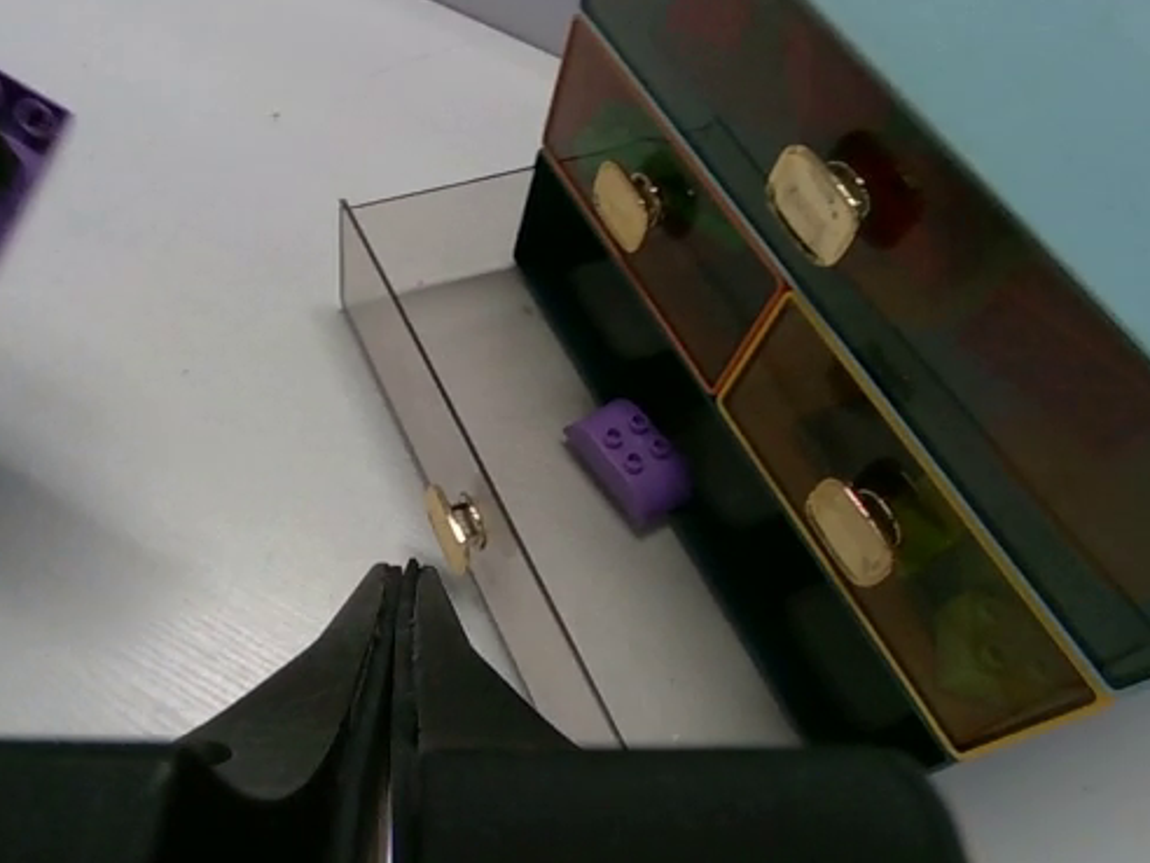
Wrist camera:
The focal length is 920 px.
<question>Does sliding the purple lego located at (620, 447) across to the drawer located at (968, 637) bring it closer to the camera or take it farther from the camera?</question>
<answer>Closer.</answer>
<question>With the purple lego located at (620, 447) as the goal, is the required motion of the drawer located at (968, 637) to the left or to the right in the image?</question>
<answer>Left.</answer>
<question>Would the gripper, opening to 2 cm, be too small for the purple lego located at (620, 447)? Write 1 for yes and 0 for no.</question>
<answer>1</answer>
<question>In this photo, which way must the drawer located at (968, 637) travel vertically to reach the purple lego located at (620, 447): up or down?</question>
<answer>Up.</answer>
